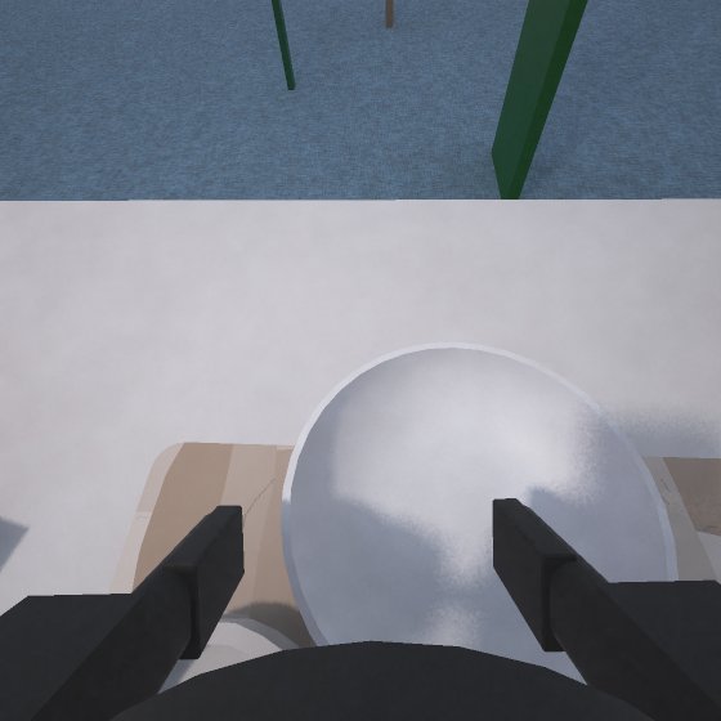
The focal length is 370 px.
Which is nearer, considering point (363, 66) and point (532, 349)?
point (532, 349)

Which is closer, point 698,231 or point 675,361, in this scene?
point 675,361

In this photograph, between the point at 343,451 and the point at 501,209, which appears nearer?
the point at 343,451

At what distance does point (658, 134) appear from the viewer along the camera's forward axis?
152.3cm

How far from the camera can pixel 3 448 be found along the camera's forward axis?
0.188 meters

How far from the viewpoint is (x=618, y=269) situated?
231 millimetres

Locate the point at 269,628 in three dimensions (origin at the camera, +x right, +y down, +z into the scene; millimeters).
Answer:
(-34, 101, 139)

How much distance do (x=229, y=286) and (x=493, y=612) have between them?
22.1cm

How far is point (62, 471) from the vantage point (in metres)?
0.180

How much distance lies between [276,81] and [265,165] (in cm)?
79.1

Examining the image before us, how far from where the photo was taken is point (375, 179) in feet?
4.777

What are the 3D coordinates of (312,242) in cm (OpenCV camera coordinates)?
(-3.4, -8.3, 25.8)

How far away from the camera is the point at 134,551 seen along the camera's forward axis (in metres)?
0.158

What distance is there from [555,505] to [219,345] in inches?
7.39

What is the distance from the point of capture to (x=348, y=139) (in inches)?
63.90

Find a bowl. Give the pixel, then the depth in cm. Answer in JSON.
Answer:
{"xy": [433, 486], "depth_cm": 16.3}

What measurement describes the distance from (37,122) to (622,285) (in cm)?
267.5

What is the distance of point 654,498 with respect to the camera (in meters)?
0.127
